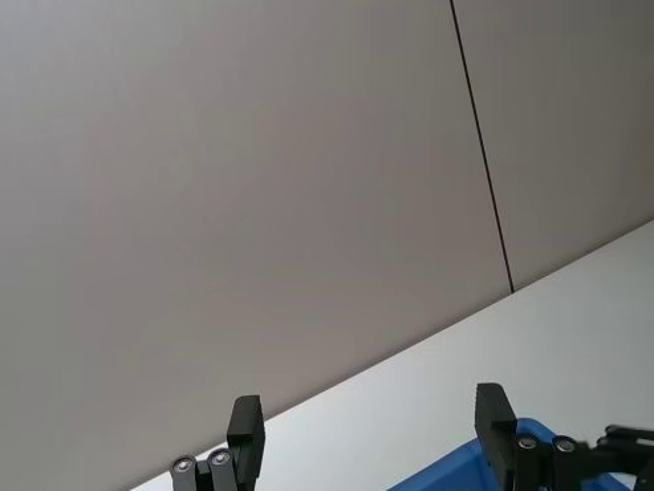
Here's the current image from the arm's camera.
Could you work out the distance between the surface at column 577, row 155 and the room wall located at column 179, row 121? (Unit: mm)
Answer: about 501mm
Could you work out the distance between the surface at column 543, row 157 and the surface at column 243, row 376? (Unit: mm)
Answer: about 450mm
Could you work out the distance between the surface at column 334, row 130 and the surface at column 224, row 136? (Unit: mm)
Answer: about 115mm
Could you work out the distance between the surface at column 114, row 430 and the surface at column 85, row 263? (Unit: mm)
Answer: about 169mm
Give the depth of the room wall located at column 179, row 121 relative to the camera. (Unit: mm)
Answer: about 489mm
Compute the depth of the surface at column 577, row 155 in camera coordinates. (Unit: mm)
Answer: about 672mm
